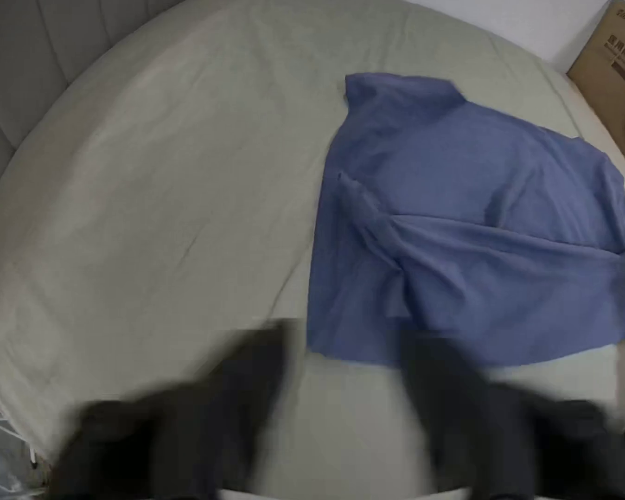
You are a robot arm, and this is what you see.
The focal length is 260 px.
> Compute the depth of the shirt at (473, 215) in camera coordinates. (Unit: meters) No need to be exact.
I'd say 0.23 meters.
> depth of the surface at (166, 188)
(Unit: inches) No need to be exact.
Roughly 9 inches.
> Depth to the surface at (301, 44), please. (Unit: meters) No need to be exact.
Looks like 0.34 meters.
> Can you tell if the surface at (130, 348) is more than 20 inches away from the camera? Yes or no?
No
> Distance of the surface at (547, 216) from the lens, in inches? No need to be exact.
Roughly 9 inches.
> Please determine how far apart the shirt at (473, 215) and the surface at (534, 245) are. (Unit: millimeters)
My estimate is 79 millimeters.
